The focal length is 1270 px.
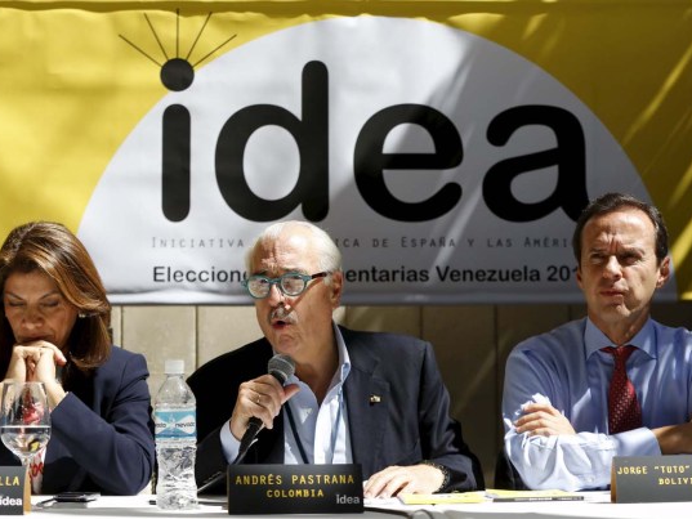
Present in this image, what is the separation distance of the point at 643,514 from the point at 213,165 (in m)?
2.08

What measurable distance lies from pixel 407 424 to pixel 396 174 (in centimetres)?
104

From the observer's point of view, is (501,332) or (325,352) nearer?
(325,352)

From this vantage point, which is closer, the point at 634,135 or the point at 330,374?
the point at 330,374

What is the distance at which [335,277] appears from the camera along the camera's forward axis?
10.9 feet

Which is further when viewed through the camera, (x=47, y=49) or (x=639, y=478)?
(x=47, y=49)

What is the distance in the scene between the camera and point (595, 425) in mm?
3377

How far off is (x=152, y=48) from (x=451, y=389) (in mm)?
1577

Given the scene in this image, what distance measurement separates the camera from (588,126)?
4.05 metres

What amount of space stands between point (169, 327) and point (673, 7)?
2006mm

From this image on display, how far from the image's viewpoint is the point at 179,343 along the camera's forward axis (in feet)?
14.6

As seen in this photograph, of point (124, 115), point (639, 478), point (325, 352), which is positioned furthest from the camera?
point (124, 115)

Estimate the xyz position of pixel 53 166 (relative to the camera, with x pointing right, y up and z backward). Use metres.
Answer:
(-0.92, 0.29, -4.00)

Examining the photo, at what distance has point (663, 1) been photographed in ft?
13.3

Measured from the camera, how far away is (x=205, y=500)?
2736 mm

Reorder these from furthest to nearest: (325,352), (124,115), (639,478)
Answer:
(124,115) → (325,352) → (639,478)

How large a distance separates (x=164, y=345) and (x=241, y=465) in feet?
7.00

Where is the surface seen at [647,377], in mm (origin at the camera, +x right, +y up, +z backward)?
(807, -317, -3398)

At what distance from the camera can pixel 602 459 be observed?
9.83 ft

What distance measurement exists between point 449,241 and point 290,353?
984 millimetres

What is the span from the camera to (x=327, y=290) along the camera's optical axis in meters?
3.28

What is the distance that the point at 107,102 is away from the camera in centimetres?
401

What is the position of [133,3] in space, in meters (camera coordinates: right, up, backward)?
(-0.67, 0.81, -4.03)
